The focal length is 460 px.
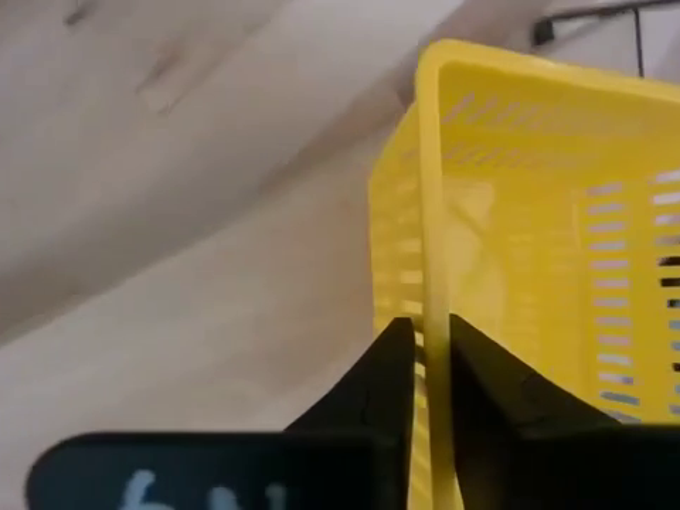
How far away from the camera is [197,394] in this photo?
16.5 cm

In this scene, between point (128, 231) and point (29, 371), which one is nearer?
point (29, 371)

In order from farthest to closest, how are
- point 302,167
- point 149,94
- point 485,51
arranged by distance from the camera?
point 302,167
point 149,94
point 485,51

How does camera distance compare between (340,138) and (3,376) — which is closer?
(3,376)

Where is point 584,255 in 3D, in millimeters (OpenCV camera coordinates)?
(97, 0, 175)

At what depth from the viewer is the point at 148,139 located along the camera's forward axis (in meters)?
0.17

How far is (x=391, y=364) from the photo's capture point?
0.08 meters

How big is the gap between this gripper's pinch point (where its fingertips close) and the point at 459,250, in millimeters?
68

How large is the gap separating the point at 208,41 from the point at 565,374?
0.602ft

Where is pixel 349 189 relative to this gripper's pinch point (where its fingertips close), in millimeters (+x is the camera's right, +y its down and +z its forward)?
(-16, -41, 48)

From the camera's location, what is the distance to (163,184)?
0.592ft

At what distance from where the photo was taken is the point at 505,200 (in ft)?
0.56

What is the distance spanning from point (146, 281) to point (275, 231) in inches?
1.67

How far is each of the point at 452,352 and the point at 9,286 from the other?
0.17 m

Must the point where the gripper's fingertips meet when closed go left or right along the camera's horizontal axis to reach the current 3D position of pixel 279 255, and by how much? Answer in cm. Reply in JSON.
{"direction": "left", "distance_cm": 3.9}

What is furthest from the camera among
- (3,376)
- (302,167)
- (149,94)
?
(302,167)

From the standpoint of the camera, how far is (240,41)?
0.17 meters

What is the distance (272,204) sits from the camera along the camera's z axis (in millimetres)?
153

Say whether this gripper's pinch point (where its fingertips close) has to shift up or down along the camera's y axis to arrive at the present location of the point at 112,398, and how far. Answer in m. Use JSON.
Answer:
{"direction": "down", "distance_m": 0.028}

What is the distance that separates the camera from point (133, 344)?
0.15 metres

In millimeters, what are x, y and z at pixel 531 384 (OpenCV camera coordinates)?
(29, 20, 68)

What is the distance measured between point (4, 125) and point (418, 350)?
0.15 meters

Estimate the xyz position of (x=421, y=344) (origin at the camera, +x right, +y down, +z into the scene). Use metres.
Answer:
(0.017, 0.019, 0.094)

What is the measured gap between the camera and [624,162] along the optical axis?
151 millimetres

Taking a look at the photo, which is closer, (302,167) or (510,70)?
(510,70)

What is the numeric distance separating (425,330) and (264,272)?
0.08 metres

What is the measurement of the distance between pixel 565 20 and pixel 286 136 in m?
0.15
